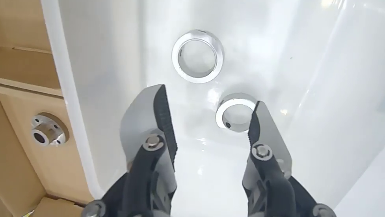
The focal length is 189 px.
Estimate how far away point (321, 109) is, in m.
0.20
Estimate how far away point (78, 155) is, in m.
0.29
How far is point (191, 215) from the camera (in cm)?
33.4
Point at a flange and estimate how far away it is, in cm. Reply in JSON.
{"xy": [45, 133], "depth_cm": 25.0}
